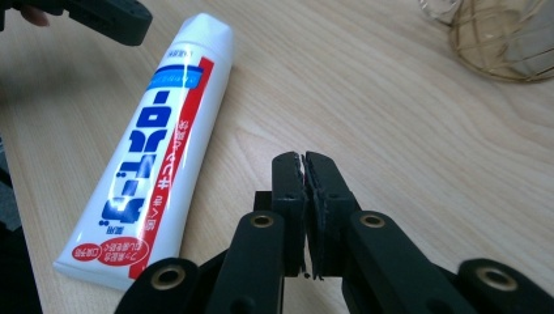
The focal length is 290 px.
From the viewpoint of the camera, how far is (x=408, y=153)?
150 mm

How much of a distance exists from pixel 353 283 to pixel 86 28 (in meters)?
0.301

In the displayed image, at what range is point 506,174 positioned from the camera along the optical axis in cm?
13.8

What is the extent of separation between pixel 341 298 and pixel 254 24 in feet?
0.653

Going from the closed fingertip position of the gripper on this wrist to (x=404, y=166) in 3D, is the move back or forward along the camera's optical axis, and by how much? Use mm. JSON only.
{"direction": "forward", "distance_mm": 34}

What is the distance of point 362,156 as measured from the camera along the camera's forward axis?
0.501ft

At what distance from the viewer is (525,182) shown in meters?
0.135

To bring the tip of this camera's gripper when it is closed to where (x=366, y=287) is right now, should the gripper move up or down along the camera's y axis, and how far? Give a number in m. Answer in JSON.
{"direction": "down", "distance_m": 0.021}

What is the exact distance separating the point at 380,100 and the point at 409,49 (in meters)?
0.049

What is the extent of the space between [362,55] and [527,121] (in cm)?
9.9

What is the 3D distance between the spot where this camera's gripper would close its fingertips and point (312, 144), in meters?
0.051

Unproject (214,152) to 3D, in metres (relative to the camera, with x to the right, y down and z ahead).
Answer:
(-0.036, -0.003, 0.166)

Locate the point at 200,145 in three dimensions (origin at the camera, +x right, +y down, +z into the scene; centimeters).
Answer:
(-4.0, -0.6, 14.8)

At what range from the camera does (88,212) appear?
0.441ft

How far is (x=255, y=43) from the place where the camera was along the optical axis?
210 millimetres

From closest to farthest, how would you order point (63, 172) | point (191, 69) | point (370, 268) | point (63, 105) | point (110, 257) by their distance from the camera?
point (370, 268) → point (110, 257) → point (191, 69) → point (63, 172) → point (63, 105)

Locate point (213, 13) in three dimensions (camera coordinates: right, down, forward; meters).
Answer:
(-0.053, -0.120, 0.237)

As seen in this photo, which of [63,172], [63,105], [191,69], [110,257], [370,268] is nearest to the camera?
[370,268]

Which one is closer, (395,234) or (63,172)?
(395,234)

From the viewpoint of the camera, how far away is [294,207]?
71mm

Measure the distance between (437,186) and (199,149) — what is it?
4.76 inches

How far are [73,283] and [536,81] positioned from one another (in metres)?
0.271

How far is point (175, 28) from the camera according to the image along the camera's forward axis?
23.4 cm

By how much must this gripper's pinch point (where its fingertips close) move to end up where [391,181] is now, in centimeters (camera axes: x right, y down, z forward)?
(4.9, 0.6, 3.1)

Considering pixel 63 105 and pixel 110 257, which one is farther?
pixel 63 105

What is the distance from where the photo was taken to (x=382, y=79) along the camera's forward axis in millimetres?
178

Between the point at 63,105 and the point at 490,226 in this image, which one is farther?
the point at 63,105
